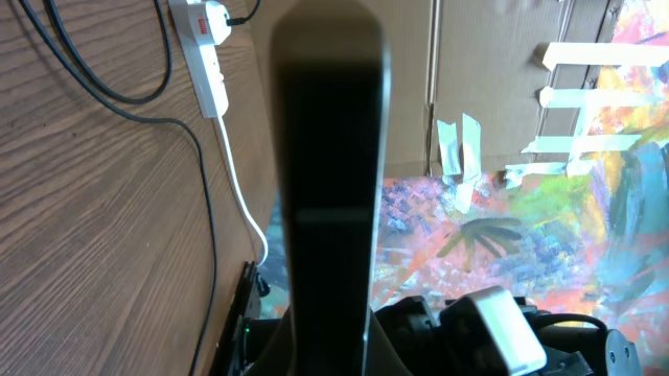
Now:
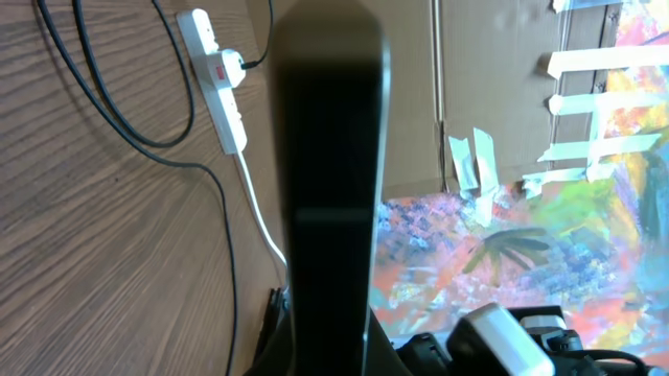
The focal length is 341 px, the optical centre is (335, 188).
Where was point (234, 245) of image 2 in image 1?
[208, 216]
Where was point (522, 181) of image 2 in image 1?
[504, 171]
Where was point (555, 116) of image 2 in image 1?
[544, 108]
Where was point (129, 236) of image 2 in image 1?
[87, 199]
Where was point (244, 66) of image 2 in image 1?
[229, 22]
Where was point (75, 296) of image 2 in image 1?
[18, 263]
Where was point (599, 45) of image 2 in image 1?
[596, 39]
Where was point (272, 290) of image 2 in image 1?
[246, 263]
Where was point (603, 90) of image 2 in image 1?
[594, 86]
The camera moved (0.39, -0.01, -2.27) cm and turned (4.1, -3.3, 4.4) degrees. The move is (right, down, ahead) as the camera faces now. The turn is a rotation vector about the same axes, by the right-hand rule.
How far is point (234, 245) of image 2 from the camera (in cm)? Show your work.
In image 1: (208, 216)
Lens distortion: small
With the camera's turn undone = (208, 216) rotated by (-4.1, 3.3, -4.4) degrees = (232, 249)
Parallax in y = 249 - 245 = 4 px, too small to triangulate
Estimated depth ≈ 52.1 cm
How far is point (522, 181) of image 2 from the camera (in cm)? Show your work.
In image 1: (504, 171)
Lens distortion: small
With the camera's turn undone = (504, 171) rotated by (-4.1, 3.3, -4.4) degrees = (528, 181)
Parallax in x = 528 - 522 = 6 px, too small to triangulate
Estimated depth ≈ 102.3 cm
